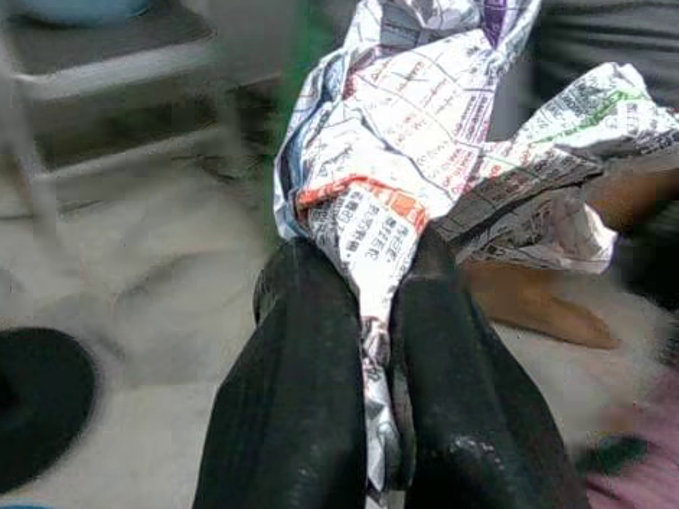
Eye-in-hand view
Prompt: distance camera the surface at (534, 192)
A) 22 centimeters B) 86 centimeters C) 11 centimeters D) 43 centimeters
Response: C

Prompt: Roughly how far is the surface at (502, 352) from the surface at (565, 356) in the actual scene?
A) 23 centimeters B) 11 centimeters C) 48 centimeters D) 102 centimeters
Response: D

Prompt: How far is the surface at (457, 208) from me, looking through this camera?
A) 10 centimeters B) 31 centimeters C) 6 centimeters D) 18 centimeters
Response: A

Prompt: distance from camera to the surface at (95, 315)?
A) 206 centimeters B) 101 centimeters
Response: B

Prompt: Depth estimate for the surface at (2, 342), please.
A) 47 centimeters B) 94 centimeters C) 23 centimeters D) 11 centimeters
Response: B

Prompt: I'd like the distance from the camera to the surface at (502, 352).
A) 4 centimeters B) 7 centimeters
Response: B

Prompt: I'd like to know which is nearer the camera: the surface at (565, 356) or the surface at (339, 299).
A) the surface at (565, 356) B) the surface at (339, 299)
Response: B

